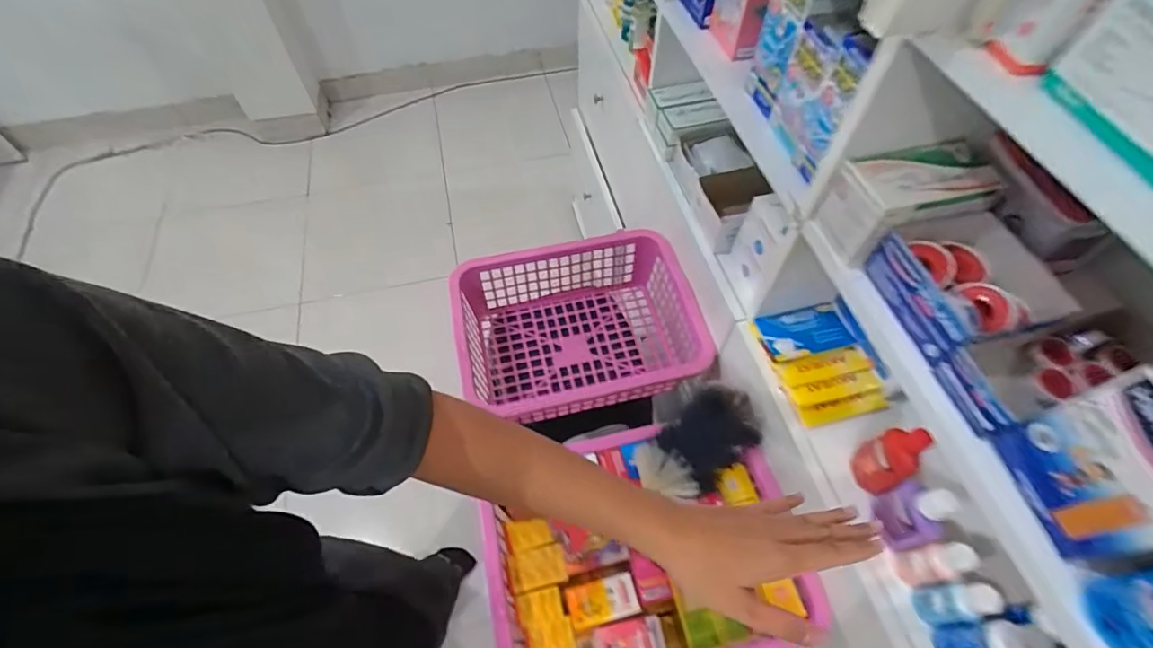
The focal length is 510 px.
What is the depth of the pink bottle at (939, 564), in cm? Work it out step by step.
Edge pixels: (894, 571), (977, 555)
Real span ≈ 8.8 cm
Apparent span = √((977 - 894)² + (571 - 555)²) = 85 px
Distance = focal length · real span / apparent span = 510 · 8.8 / 85 = 52.8 cm
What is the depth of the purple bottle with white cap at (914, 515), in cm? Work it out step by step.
Edge pixels: (881, 533), (957, 498)
Real span ≈ 8.9 cm
Apparent span = √((957 - 881)² + (533 - 498)²) = 84 px
Distance = focal length · real span / apparent span = 510 · 8.9 / 84 = 54.0 cm
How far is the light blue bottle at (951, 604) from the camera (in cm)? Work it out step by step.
Edge pixels: (913, 606), (1003, 598)
Real span ≈ 9.1 cm
Apparent span = √((1003 - 913)² + (606 - 598)²) = 90 px
Distance = focal length · real span / apparent span = 510 · 9.1 / 90 = 51.6 cm
